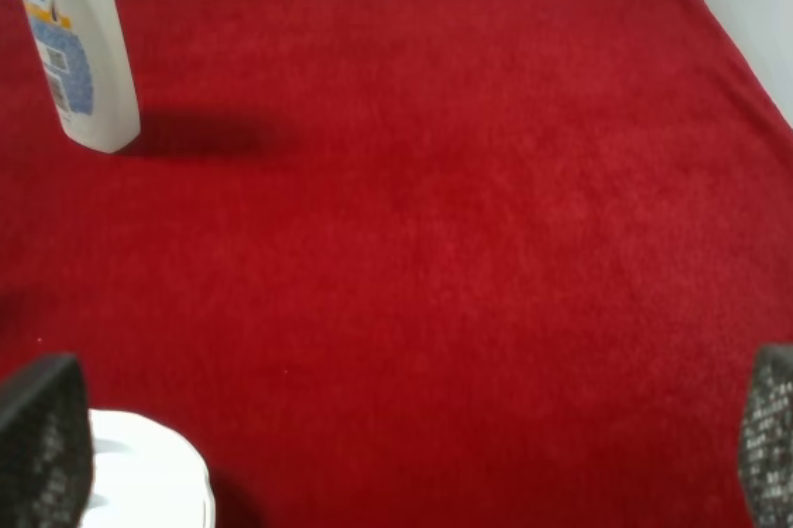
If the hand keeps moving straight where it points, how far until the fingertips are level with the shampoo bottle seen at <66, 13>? In the pointing direction, the distance still to close between the jaws and the shampoo bottle seen at <66, 13> is 0.351 m.
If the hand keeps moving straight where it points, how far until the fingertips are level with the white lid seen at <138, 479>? In the pointing direction, the distance still to close between the jaws and the white lid seen at <138, 479> is 0.186 m.
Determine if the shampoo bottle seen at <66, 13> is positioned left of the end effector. yes
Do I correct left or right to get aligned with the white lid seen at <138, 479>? The side of the gripper that the white lid seen at <138, 479> is on is the left.
